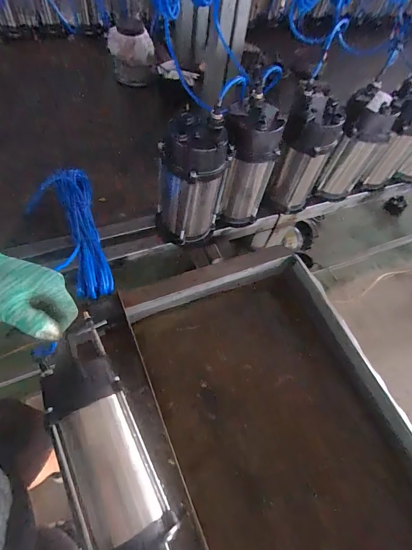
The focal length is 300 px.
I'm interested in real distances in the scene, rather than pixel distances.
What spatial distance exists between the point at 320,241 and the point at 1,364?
189.9cm

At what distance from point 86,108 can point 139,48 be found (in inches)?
12.18

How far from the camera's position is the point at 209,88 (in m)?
0.942

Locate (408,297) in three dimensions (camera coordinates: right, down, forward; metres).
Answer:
(1.097, 0.123, 1.646)

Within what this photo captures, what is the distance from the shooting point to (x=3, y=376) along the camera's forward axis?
1093 millimetres

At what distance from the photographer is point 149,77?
3.488 feet

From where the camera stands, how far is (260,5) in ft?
4.139

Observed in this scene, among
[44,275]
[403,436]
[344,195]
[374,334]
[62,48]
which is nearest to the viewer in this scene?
[44,275]

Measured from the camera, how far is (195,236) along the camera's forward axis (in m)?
0.700

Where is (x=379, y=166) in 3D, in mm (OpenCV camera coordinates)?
(463, -291, 812)

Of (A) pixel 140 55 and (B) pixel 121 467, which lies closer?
(B) pixel 121 467

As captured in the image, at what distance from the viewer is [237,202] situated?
0.710m

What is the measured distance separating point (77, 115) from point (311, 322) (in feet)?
3.691

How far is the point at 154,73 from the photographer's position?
3.445 ft

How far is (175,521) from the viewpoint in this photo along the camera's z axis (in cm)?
37.6

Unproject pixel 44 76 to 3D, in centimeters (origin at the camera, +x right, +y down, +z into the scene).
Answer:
(-55.4, -68.0, 104.3)

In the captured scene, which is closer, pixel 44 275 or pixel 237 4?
pixel 44 275

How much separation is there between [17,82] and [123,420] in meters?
1.170

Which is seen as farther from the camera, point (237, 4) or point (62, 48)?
point (62, 48)

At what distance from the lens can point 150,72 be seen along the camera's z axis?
105.0 centimetres

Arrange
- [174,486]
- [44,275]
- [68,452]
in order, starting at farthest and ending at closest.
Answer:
[174,486] → [68,452] → [44,275]

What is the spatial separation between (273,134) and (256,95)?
86 millimetres

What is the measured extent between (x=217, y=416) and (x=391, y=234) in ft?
5.841
